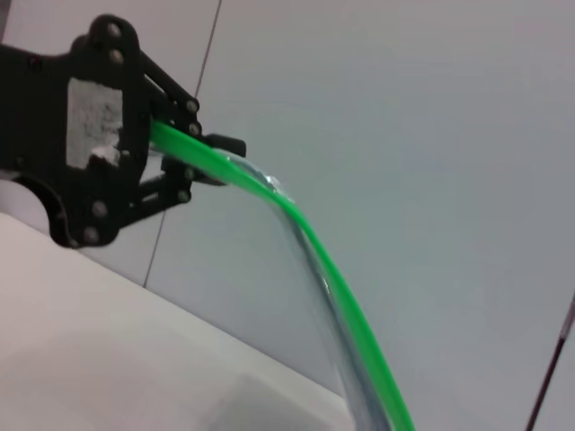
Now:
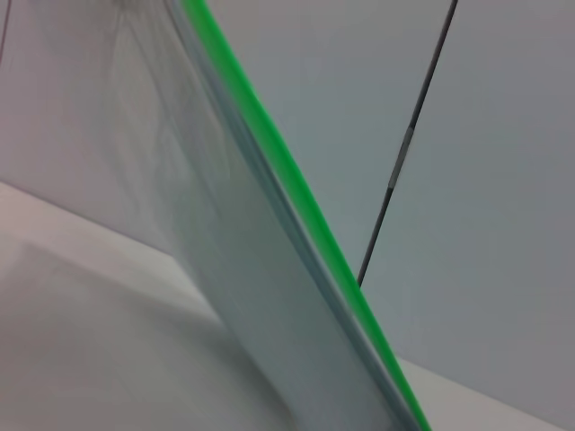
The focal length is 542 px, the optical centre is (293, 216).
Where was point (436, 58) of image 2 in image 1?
out of view
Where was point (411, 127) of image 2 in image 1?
out of view
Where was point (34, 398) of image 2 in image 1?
out of view
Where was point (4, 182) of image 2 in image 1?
[171, 299]
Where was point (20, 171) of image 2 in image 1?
[185, 290]
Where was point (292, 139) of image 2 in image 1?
[453, 278]
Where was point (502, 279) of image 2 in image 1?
out of view
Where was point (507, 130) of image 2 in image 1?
out of view
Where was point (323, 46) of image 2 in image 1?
[489, 191]
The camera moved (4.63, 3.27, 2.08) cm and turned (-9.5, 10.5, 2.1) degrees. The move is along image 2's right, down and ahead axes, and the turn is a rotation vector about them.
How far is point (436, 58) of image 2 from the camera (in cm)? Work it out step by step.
Match in image 1: out of view, so can't triangulate
Depth by eye ~ 38.3 cm
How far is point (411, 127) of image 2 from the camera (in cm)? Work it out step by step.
Match in image 1: out of view, so can't triangulate
Depth by eye ~ 39.4 cm
